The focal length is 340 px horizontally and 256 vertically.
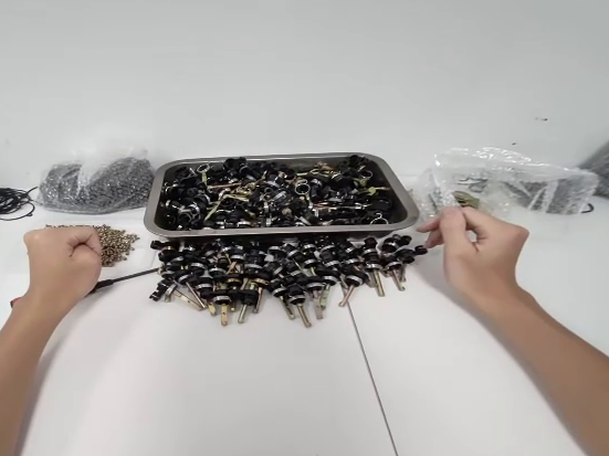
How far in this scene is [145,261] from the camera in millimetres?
376

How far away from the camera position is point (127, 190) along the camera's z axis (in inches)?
17.16

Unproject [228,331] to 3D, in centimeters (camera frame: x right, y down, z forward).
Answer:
(-7.0, 12.9, 30.5)

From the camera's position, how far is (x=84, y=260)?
0.252 m

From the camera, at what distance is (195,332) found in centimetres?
29.8

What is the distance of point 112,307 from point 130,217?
194 millimetres

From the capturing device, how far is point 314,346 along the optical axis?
0.303 meters

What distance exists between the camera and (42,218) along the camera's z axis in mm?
429

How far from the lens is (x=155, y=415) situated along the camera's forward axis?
213 millimetres

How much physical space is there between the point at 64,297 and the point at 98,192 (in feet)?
0.716

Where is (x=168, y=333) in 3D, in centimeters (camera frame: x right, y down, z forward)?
(-12.6, 13.0, 29.1)

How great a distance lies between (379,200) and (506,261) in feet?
0.574

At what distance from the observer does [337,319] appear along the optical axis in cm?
33.9

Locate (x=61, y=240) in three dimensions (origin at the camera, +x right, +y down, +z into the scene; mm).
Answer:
(-191, 8, 244)

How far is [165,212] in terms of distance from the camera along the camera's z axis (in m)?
0.428
